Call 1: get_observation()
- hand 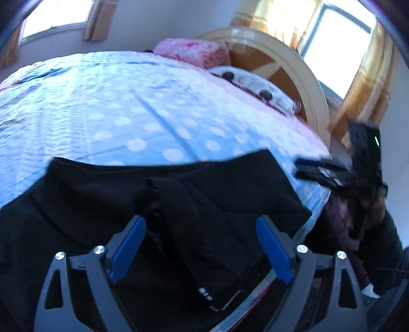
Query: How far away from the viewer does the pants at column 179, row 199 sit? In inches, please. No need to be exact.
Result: about 6 inches
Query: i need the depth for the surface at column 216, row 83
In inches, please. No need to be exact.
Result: about 28 inches
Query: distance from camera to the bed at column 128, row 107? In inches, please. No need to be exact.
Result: about 11 inches
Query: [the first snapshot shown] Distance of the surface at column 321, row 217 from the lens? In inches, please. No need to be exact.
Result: about 10 inches
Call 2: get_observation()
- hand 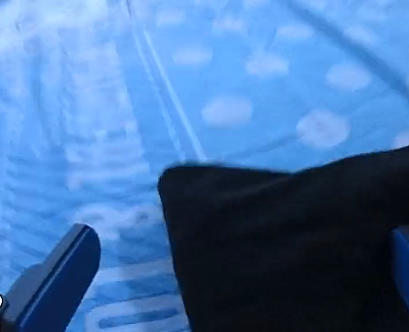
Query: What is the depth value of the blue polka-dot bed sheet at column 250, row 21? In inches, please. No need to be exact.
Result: about 11 inches
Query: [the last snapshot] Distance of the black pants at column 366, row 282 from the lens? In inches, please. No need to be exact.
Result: about 4 inches
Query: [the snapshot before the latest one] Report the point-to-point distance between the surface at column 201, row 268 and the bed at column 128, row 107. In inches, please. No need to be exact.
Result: about 12 inches
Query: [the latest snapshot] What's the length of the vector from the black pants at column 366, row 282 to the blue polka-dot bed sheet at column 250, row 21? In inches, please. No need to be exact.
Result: about 10 inches
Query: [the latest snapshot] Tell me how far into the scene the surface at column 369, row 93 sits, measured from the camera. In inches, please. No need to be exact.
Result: about 8 inches
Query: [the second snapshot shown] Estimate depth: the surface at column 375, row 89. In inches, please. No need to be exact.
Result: about 8 inches
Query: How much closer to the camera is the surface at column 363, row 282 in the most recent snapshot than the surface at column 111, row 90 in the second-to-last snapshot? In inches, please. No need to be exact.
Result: 8 inches
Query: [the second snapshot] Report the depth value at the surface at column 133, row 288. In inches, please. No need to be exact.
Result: about 6 inches
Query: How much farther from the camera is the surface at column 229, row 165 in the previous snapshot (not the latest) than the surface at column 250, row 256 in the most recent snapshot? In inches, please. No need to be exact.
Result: 5 inches
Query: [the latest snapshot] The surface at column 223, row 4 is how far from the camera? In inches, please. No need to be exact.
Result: about 13 inches
